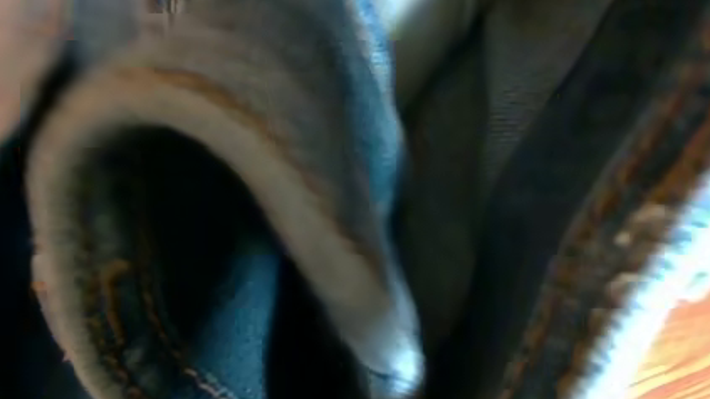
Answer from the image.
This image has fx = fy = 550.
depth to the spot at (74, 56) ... 8.0 inches.
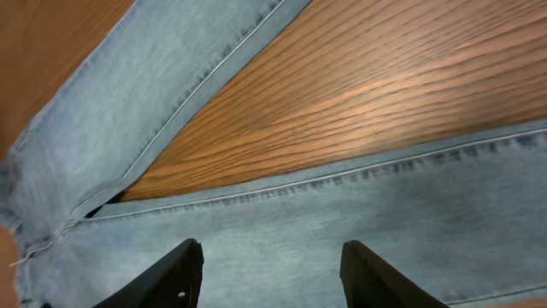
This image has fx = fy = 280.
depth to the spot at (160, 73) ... 14.3 inches.
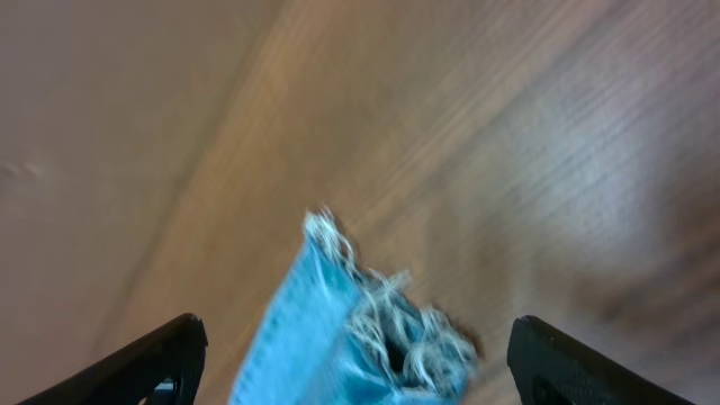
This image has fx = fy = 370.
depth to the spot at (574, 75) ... 5.9 inches.
